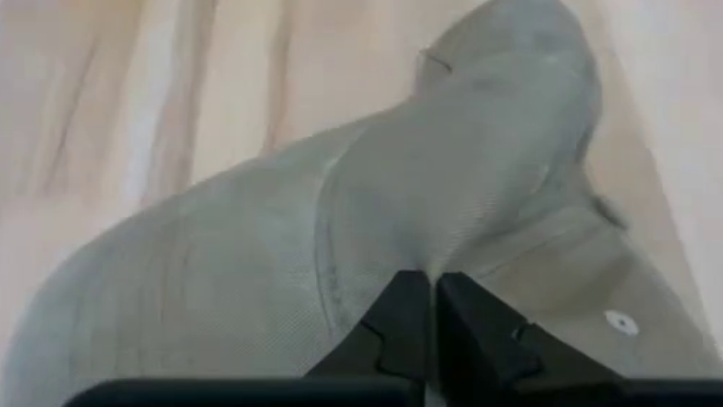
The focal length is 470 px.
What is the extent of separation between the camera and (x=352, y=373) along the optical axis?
2.35 inches

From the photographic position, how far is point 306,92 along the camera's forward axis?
0.855ft

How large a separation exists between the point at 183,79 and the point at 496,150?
7.62 inches

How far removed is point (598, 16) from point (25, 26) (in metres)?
0.354

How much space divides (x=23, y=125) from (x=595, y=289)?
30.5 cm

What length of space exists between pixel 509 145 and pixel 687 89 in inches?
6.19

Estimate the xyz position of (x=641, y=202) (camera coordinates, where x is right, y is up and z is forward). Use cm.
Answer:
(13.7, 0.1, 21.9)

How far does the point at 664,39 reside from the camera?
0.849 feet

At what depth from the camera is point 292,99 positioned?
0.259m

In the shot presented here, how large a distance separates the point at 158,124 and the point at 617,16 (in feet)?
0.896

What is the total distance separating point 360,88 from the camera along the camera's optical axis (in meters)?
0.259

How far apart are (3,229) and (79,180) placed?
0.042 meters

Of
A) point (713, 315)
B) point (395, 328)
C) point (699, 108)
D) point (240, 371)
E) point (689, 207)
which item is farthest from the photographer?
point (699, 108)

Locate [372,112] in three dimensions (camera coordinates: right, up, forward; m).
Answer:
(0.007, 0.049, 0.251)

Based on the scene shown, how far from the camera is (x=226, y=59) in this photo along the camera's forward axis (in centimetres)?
27.5

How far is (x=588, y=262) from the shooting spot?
18.7cm

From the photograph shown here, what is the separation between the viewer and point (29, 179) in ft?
0.821

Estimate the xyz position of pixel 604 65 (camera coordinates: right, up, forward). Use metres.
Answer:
(0.137, 0.078, 0.254)

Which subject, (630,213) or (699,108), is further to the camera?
(699,108)

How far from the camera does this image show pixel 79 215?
0.784 ft

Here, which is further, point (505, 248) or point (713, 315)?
point (713, 315)

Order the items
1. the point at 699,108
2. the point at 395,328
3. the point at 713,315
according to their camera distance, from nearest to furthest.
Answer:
the point at 395,328 < the point at 713,315 < the point at 699,108

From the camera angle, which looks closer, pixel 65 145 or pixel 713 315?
pixel 713 315
